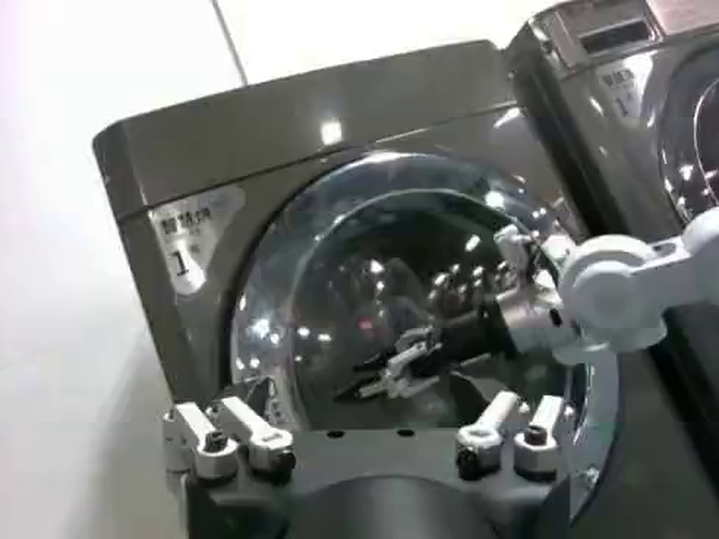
distance from camera to the spot at pixel (624, 198)? Close to 0.810 metres.
Depth order question: does the spot at pixel (119, 35) come after the spot at pixel (686, 429) going away from the camera? (yes/no) Yes.
Need the farther of the spot at pixel (25, 311) and the spot at pixel (459, 46) from the camera. The spot at pixel (25, 311) is further away.
The spot at pixel (90, 270) — depth? About 1.248 metres from the camera.
need distance the spot at pixel (653, 27) to the spot at pixel (119, 35) That's roughly 1.444 metres.
Any idea how far the spot at pixel (25, 311) is from the spot at pixel (686, 429)? ~1.404 metres
How far does the spot at pixel (459, 46) sit from the spot at pixel (624, 198)? Around 0.371 metres, point to point.
How far from the camera would you say the spot at pixel (653, 27) is? Somewhere near 0.926 metres.
